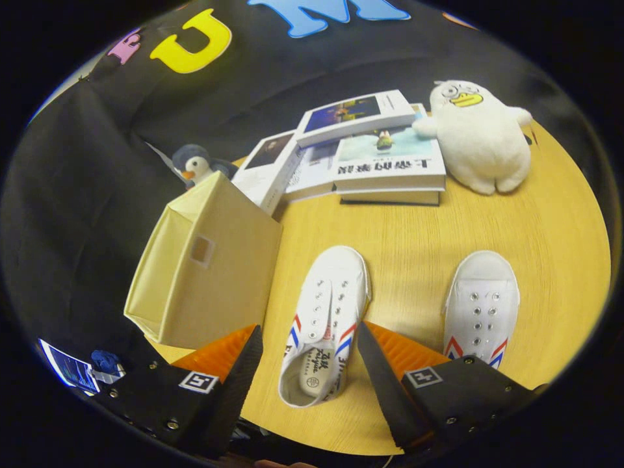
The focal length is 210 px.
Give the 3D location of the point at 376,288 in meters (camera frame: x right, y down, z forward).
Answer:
(0.085, 0.083, 0.266)

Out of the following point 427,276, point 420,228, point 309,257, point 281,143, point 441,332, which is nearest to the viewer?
point 441,332

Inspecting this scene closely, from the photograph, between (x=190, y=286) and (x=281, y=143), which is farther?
(x=281, y=143)

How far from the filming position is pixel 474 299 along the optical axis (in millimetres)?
154

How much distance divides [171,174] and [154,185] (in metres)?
0.13

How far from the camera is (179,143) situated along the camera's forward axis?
32.02 inches

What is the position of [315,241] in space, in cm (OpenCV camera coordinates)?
(0.6, 1.4, 35.8)

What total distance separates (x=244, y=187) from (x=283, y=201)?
0.313ft

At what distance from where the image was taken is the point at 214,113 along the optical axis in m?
0.63

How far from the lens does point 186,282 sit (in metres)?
0.20

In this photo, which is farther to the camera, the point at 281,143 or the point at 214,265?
the point at 281,143

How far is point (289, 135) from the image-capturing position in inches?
19.74

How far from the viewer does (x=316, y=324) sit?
215 mm

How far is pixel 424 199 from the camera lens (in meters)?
0.28

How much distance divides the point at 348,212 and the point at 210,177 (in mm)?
236

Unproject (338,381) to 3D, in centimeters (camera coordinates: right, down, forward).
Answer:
(3.0, 18.2, 17.7)

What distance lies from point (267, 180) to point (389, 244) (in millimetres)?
269

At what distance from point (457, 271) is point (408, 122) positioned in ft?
0.93

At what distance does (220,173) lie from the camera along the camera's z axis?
284 millimetres

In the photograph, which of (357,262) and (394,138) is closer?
(357,262)

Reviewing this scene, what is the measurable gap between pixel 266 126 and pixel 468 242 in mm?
733

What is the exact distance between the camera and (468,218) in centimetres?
24.3

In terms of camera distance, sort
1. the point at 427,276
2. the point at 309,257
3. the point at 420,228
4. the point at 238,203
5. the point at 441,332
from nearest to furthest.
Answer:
the point at 441,332
the point at 427,276
the point at 420,228
the point at 238,203
the point at 309,257
